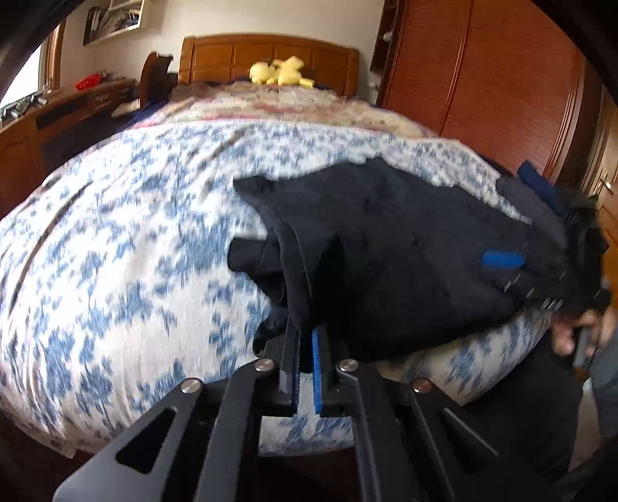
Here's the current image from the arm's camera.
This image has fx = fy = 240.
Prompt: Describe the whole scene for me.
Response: This is a bedroom with a large bed, a wooden desk on the left and a tall reddish-brown wooden cabinet on the right. Black fabric is spread on the bed, with a dark gripper at its near edge. A hand is visible at the right, by another dark device with a blue part.

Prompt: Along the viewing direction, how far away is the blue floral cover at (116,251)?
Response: Depth: 18.3 centimeters.

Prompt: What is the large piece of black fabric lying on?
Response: It is lying on a bed with a blue and white floral cover.

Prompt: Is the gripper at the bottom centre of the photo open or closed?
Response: Closed or nearly closed

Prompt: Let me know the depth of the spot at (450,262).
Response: 18.9 centimeters from the camera.

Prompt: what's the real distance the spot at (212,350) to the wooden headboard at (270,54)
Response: Estimated: 201.7 centimeters.

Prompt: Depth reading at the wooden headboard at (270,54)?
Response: About 131.8 centimeters from the camera.

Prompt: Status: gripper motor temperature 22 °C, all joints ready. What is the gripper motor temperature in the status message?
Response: 22 °C

